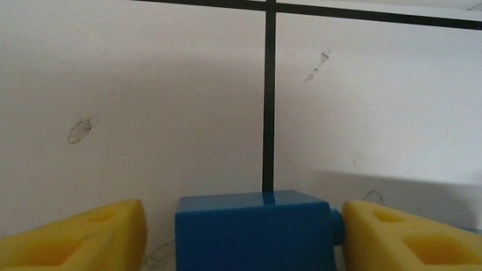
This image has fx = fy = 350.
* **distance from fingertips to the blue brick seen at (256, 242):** 0.5 in
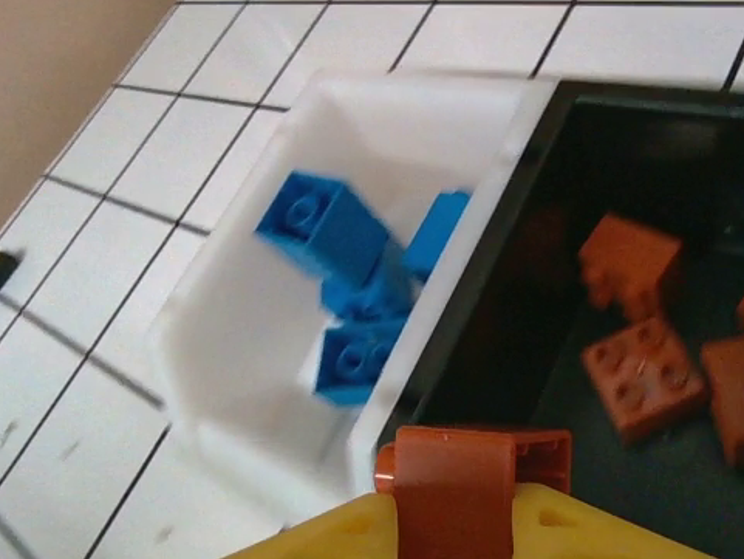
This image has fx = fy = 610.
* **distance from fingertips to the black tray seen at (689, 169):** 6.3 in
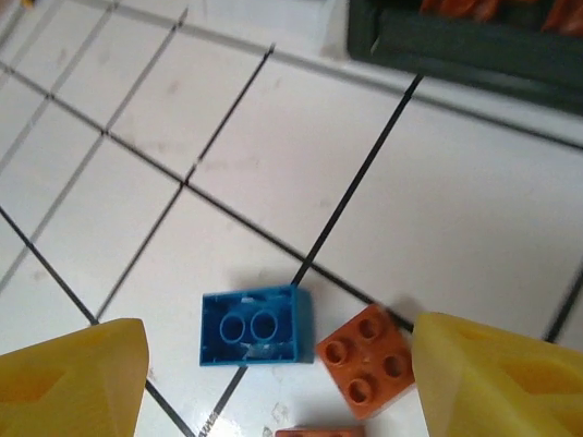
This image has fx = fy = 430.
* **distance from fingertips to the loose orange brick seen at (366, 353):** 3.4 in
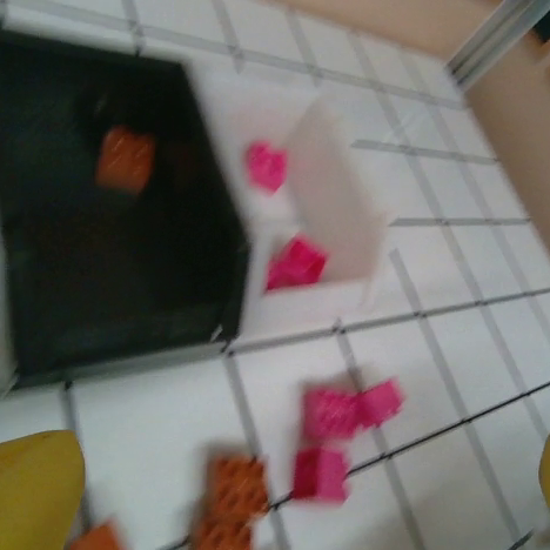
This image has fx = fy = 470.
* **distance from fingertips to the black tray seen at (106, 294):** 8.9 in
